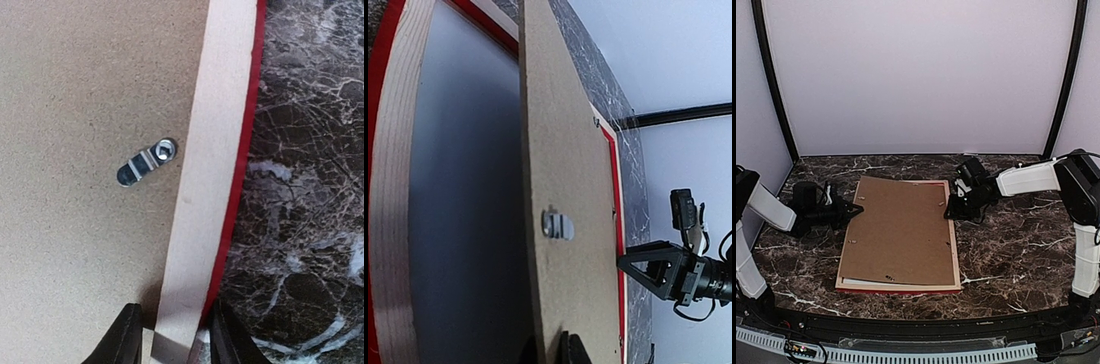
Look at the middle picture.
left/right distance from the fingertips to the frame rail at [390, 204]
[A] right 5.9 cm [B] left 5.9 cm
B

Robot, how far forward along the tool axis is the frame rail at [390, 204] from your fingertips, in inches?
0.7 in

